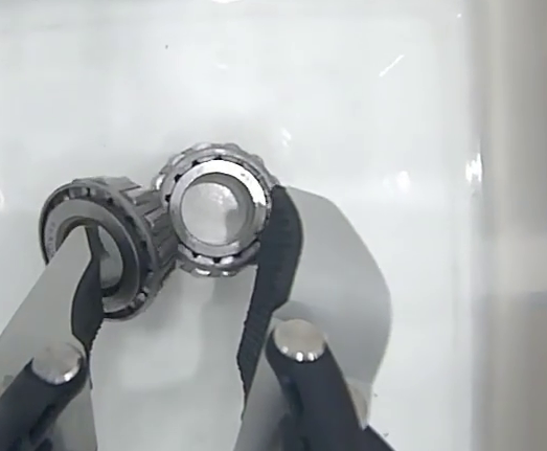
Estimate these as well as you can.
The distance between the lens and pixel x=495, y=144 is 0.154 m.
Pixel x=408, y=2 appears at a camera distance of 0.154 m.
The range from the camera to pixel x=430, y=332 is 0.157 m.
The 3D distance between pixel x=495, y=144 and pixel x=316, y=431 comes to 0.110 m.
The distance from the camera to pixel x=522, y=293 exceeds that to pixel x=73, y=440 by 0.069 m.
The Euclidean distance from pixel x=73, y=440 to pixel x=522, y=293 measures 0.123 m.
From the lens, pixel x=316, y=431 is about 0.076 m away.
